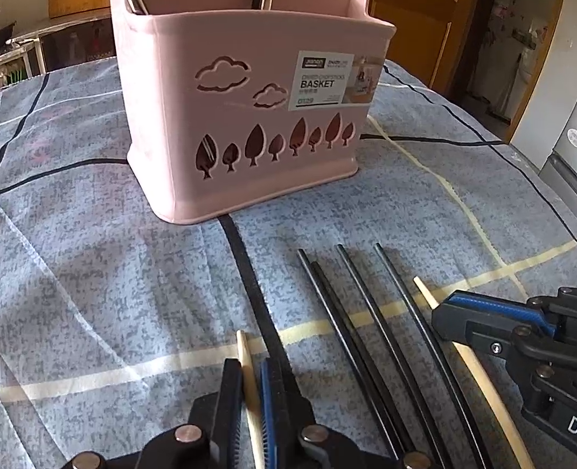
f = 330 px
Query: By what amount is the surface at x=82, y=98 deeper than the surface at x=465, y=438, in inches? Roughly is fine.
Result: Just about 6 inches.
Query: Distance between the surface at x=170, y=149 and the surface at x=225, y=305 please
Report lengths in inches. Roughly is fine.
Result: It's about 3 inches.
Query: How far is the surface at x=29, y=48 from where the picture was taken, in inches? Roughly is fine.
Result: Roughly 26 inches.
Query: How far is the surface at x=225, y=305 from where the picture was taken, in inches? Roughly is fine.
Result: Close to 5 inches.
